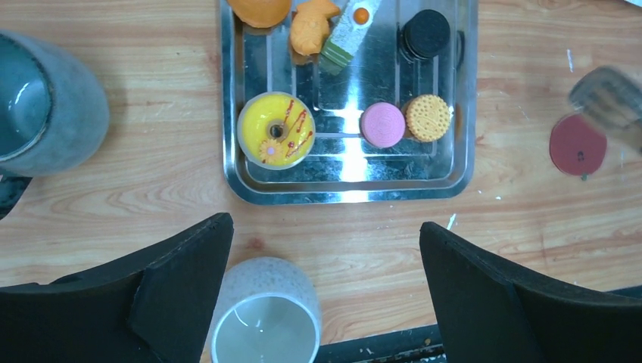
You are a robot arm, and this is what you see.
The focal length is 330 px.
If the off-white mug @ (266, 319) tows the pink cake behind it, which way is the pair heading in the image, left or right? Left.
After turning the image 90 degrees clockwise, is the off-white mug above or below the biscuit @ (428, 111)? Above.
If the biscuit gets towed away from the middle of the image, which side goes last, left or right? Left.
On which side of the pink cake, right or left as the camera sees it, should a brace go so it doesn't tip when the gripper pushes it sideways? Right.
